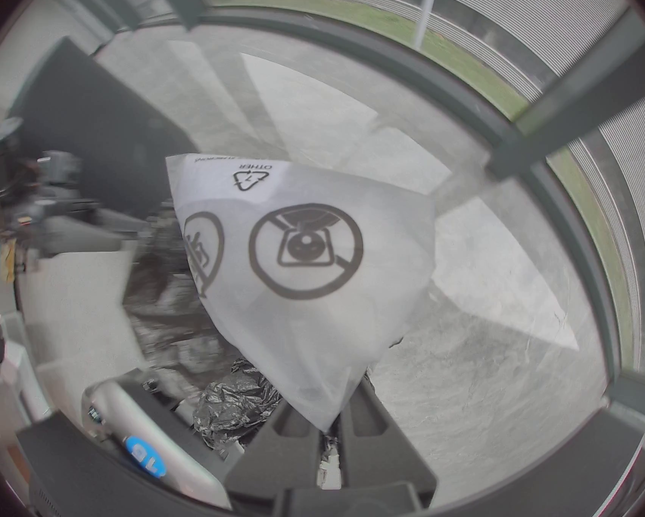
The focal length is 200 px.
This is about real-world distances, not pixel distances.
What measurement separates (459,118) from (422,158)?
17.5cm

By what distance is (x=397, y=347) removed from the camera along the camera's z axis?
1.257 ft

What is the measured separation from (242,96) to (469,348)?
0.864 meters

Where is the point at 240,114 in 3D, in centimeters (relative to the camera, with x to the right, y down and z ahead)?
(-22.1, -38.1, 42.7)

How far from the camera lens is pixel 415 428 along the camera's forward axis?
0.367 metres

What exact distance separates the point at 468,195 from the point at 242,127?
56.1 cm

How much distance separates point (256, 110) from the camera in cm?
41.8

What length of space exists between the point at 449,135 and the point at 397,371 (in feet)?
1.806

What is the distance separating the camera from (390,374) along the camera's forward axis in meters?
0.386

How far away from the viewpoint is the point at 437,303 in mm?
379

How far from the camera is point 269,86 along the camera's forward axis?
0.418m

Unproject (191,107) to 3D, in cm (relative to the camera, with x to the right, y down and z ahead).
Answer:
(-41.4, -47.0, 45.1)

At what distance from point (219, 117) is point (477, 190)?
0.679 metres

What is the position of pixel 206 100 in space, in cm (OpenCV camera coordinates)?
(-35.8, -48.0, 44.5)

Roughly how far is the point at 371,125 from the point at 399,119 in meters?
0.069

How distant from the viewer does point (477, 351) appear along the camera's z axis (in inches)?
13.83

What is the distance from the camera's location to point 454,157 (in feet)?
1.162

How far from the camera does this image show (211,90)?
44.5cm
